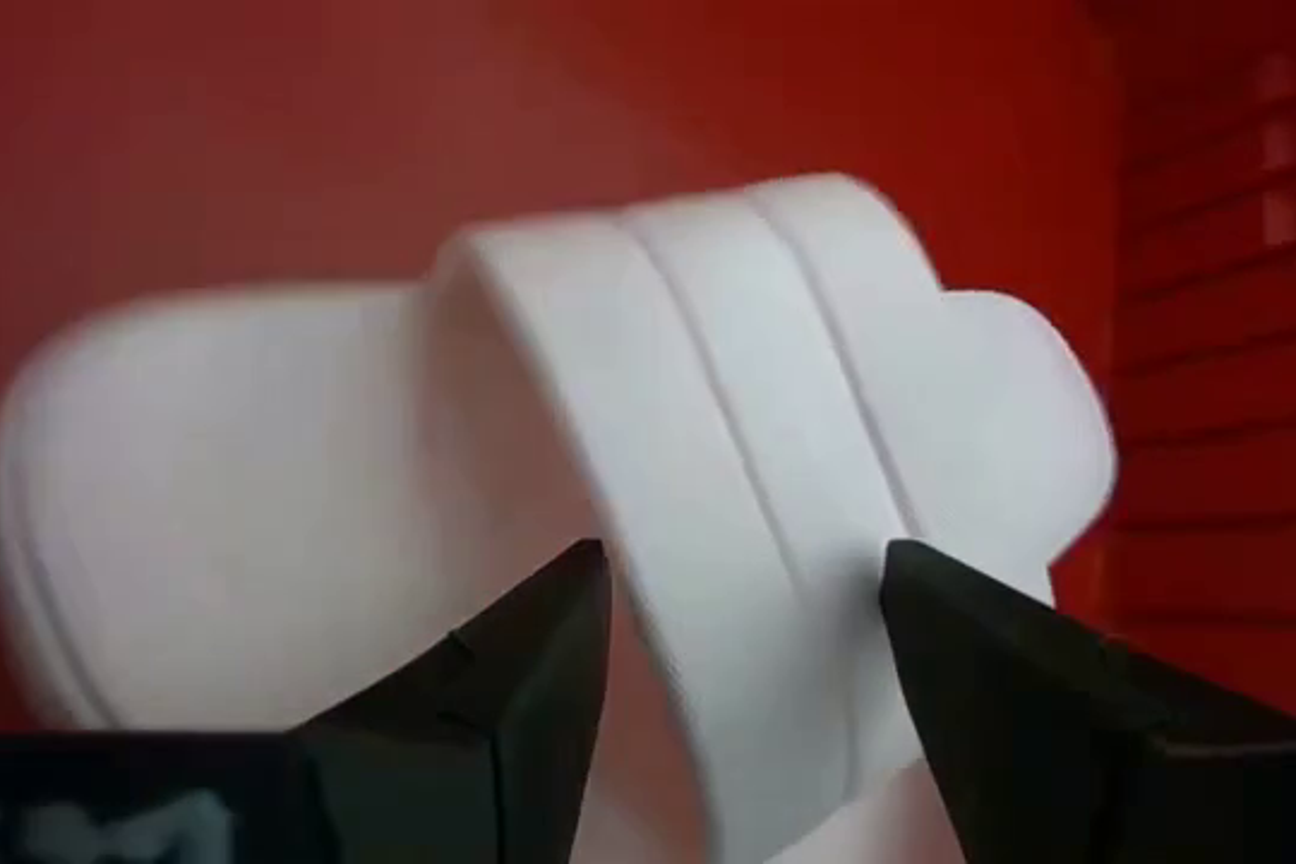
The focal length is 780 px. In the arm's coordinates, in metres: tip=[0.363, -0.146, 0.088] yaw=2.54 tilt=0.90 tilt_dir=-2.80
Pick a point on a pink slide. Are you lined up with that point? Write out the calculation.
Pink slide: at (622, 483)
Going straight down, the gripper lands at: (746, 566)
Error right in the picture ≈ -0.021 m
Error up in the picture ≈ 0.009 m
Picture right, in the arm's axes = (cos(yaw), sin(yaw)) = (cos(2.54), sin(2.54)) = (-0.824, 0.566)
Picture up, in the arm's axes = (-sin(yaw), cos(yaw)) = (-0.566, -0.824)
Move = error right · picture right + error up · picture up = -0.021 · (-0.824, 0.566) + 0.009 · (-0.566, -0.824) = (0.012, -0.019) m
Target = tip + move = (0.363, -0.146) + (0.012, -0.019) = (0.375, -0.165) m
Length of the move = √(0.012² + (-0.019)²) = 0.022 m
Lined up (within 0.02 m)? 0.022 ≥ 0.02, so no
